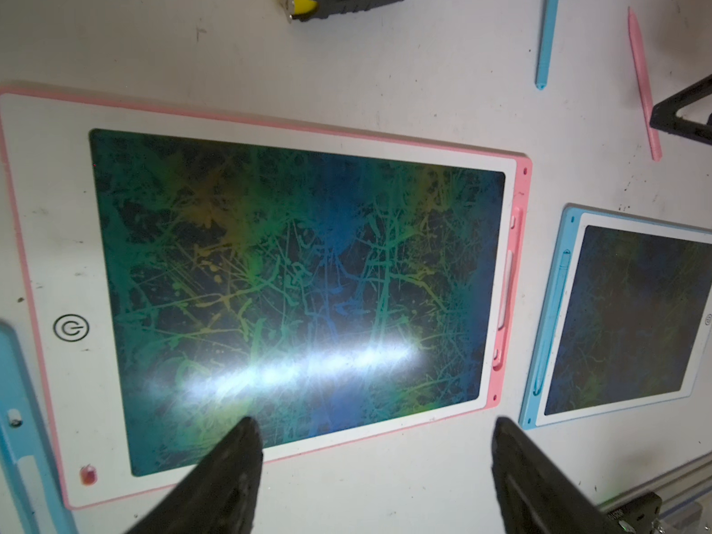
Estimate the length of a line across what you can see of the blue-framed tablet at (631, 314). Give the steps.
Actual span ~ 19.0 cm
Edges: (611, 411), (651, 221)
Span in the image = sqrt((651 - 611)**2 + (411 - 221)**2) = 194 px
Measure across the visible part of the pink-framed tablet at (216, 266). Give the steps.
Actual span ~ 29.1 cm
Edges: (28, 300), (525, 212)
Span in the image = sqrt((525 - 28)**2 + (300 - 212)**2) = 505 px
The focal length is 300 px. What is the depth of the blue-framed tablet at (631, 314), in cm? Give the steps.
Depth = focal length * actual span / span in the image = 300 * 19.0 / 194 = 29.4 cm
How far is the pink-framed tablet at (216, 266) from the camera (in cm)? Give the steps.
Depth = focal length * actual span / span in the image = 300 * 29.1 / 505 = 17.3 cm
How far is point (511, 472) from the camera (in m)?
0.082
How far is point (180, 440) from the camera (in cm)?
17.0
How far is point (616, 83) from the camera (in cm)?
24.3
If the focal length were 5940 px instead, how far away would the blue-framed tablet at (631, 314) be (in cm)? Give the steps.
Depth = focal length * actual span / span in the image = 5940 * 19.0 / 194 = 581.8 cm
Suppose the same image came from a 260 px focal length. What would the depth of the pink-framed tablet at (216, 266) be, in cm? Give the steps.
Depth = focal length * actual span / span in the image = 260 * 29.1 / 505 = 15.0 cm
